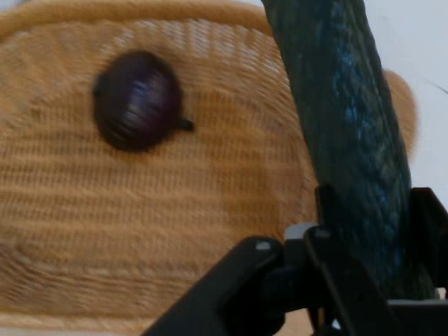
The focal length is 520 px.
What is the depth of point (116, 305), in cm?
38.9
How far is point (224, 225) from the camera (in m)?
0.42
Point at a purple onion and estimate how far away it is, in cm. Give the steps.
Location: (137, 99)
Endpoints: (117, 57), (155, 144)
Apparent size = √((155 − 117)² + (144 − 57)²) = 95 px
Real size ≈ 7.5 cm
Depth = focal length × real size / apparent size = 520 × 7.5 / 95 = 41.1 cm
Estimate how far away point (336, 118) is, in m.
0.17
